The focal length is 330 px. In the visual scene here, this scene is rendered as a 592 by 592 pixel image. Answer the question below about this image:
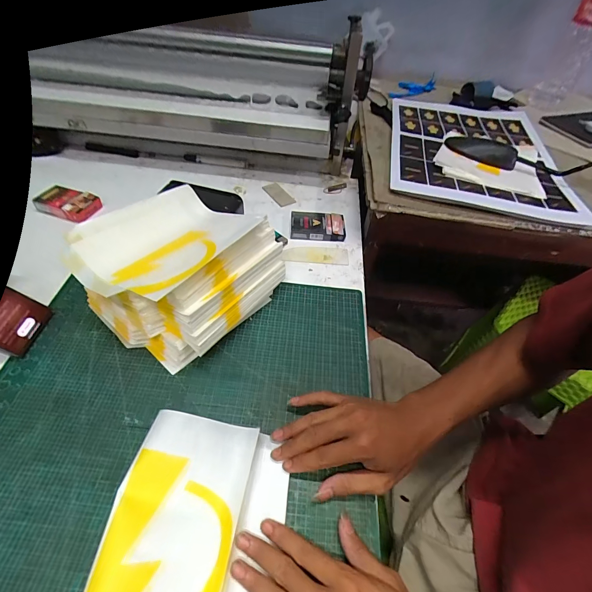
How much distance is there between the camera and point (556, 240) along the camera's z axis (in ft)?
1.855

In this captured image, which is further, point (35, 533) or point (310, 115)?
point (310, 115)

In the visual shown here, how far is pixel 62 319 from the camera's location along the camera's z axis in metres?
0.451

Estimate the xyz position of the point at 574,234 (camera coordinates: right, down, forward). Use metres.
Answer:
(0.455, -0.100, 0.540)

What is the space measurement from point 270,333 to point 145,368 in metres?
0.165

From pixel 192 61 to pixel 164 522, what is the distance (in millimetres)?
774

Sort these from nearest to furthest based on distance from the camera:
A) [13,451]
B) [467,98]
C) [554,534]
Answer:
1. [554,534]
2. [13,451]
3. [467,98]

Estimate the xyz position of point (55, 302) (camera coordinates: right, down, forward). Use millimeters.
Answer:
(-343, 10, 471)

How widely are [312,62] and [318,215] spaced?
343mm

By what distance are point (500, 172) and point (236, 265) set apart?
0.544 m

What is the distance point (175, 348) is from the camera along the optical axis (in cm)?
40.1

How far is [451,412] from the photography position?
35.5 cm

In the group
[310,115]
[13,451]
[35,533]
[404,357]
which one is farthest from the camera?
[310,115]

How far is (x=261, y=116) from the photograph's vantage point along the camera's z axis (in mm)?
739

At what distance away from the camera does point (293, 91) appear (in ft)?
2.320

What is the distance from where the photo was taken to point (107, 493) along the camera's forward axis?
323mm

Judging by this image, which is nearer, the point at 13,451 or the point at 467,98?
the point at 13,451

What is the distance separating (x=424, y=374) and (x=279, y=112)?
0.632m

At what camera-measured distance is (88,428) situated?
363 millimetres

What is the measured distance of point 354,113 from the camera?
95.9 centimetres

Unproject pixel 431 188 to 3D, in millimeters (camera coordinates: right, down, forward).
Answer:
(230, -183, 561)

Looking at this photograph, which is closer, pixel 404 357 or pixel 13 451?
pixel 13 451

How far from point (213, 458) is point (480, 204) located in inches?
21.37
